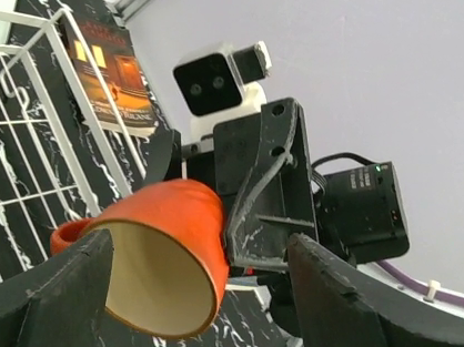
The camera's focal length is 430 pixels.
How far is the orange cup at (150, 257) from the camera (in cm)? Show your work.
True span ≈ 6.4 cm
Edge pixels: (123, 198), (186, 336)
Span in pixels = √((186 − 123)² + (336 − 198)²) = 152 px
Depth = focal length × true span ÷ span in pixels = 430 × 6.4 ÷ 152 = 18.1 cm
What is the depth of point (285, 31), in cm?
73.9
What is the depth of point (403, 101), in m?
0.675
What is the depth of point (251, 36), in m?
0.767
